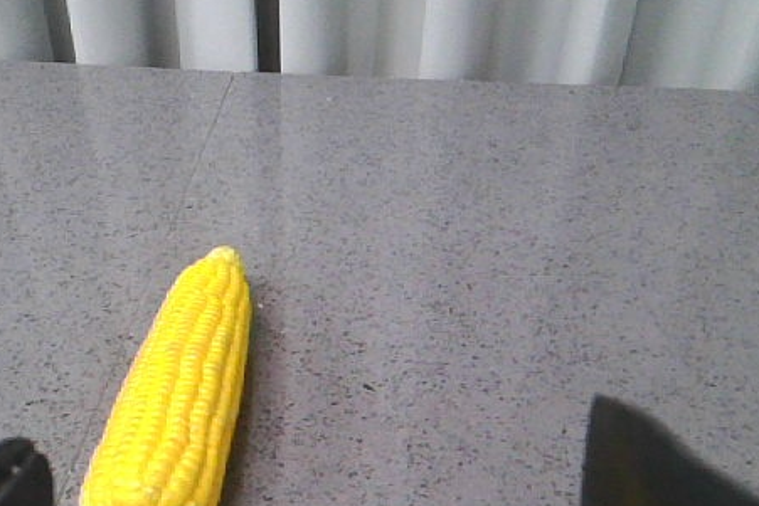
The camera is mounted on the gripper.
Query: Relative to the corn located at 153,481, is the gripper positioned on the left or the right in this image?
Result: right
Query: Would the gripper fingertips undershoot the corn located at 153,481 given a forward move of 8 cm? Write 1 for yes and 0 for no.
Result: 1
